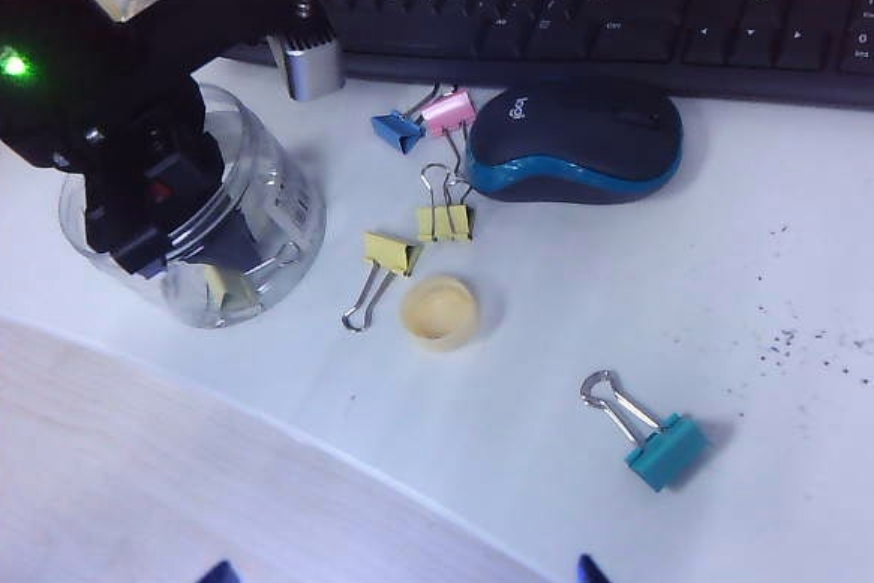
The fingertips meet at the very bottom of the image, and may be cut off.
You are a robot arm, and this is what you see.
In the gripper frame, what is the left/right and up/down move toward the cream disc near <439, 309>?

left: 1.1 cm / down: 7.8 cm

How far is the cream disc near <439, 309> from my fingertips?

20.7 cm

